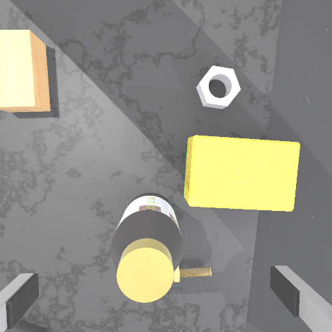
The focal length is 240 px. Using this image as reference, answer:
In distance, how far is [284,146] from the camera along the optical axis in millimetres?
193

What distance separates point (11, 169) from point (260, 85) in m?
0.245

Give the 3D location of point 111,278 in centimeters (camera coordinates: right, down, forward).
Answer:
(-5.3, 10.9, 23.6)

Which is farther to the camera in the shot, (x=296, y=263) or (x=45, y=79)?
(x=296, y=263)

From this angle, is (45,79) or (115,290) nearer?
(45,79)

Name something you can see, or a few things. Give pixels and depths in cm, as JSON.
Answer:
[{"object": "nut", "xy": [225, 79], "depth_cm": 21.7}, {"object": "block", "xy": [16, 70], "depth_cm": 19.1}, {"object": "bottle", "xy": [146, 247], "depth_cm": 12.6}, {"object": "bolt", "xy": [191, 272], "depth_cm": 22.8}, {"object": "sponge", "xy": [241, 173], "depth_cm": 19.3}]

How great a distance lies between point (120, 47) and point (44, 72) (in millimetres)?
70

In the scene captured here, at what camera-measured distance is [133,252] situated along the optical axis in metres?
0.126

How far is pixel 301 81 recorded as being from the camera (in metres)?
0.232

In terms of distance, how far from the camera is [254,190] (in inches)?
7.67

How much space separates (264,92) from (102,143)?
16.1 centimetres

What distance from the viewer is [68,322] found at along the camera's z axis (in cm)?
23.8

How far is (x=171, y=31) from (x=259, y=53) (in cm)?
8.4

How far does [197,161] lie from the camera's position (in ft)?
0.626

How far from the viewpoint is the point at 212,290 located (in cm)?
24.2

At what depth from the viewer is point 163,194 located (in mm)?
232

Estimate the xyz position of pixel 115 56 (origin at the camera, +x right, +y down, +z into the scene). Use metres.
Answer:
(-0.045, -0.100, 0.220)
